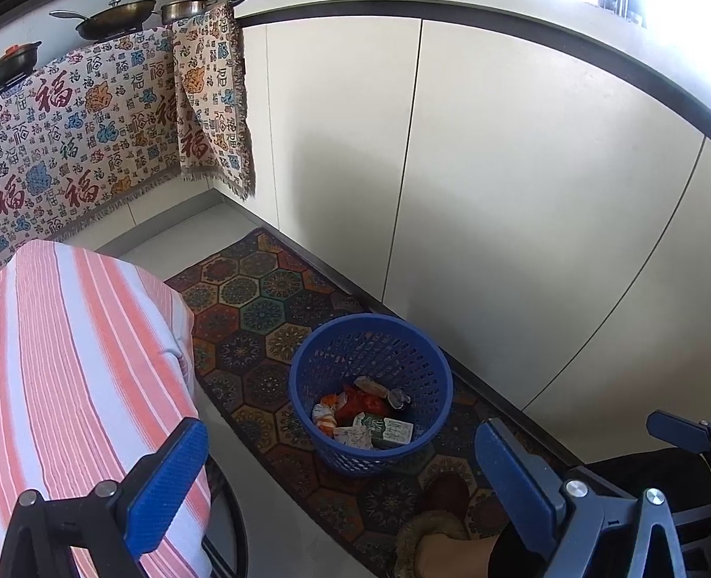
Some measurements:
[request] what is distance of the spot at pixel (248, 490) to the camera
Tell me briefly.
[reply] The range from the camera to the spot at pixel (248, 490) is 547 mm.
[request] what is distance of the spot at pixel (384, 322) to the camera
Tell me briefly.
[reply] The range from the camera to the spot at pixel (384, 322) is 544 mm.
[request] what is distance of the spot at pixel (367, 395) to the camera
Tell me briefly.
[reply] The range from the camera to the spot at pixel (367, 395) is 641 mm.
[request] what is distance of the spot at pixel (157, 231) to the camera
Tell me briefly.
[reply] The range from the camera to the spot at pixel (157, 231) is 1052 mm.
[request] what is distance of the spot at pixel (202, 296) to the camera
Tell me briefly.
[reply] The range from the camera to the spot at pixel (202, 296) is 910 mm.
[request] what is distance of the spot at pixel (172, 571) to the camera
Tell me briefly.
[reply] The range from the camera to the spot at pixel (172, 571) is 117 mm.
